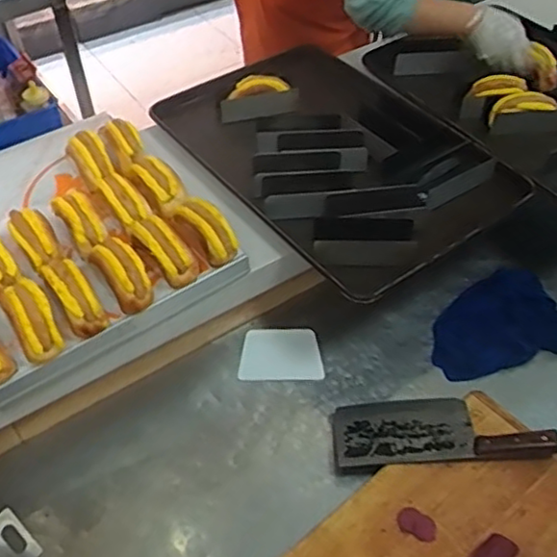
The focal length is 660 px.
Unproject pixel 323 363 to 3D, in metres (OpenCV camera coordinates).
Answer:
(0.071, 0.133, 1.036)

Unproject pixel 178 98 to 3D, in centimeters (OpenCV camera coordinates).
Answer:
(-19.5, -35.0, 128.0)

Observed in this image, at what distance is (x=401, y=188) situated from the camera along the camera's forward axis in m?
1.041

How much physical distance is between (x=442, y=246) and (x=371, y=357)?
20.8cm

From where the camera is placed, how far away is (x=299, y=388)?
1008mm

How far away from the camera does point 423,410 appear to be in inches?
37.65

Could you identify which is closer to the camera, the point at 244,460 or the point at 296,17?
the point at 244,460

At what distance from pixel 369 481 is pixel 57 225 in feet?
1.878

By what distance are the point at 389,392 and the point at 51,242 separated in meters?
0.535

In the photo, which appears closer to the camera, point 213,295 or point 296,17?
point 213,295

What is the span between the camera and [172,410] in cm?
98.4

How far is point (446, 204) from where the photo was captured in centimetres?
106.0

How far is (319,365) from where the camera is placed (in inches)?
40.37

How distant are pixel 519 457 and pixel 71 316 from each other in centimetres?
62.2

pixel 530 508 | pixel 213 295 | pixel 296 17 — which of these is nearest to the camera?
pixel 530 508

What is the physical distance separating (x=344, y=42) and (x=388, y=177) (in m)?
0.586

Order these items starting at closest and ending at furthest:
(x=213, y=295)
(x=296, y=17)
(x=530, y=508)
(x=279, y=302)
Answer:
1. (x=530, y=508)
2. (x=213, y=295)
3. (x=279, y=302)
4. (x=296, y=17)

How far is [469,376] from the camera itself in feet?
3.360

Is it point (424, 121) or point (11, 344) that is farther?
point (424, 121)

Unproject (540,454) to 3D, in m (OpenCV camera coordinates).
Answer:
(0.356, 0.239, 0.898)

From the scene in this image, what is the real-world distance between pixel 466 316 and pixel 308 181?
1.136ft

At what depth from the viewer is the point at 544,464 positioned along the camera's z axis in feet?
2.935

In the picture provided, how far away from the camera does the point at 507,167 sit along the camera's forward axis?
109.4 cm
